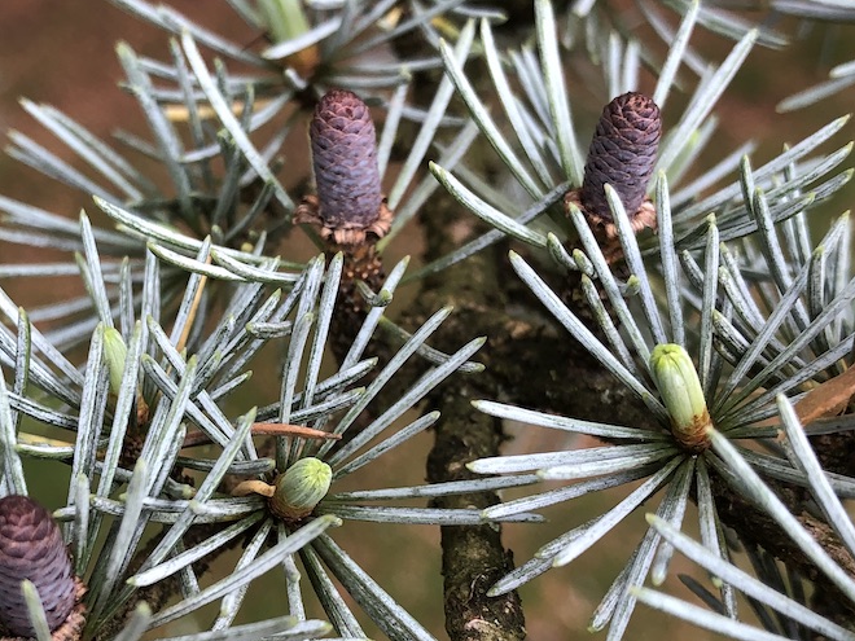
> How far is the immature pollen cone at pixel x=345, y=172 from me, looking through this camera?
Depth: 12.2 cm.
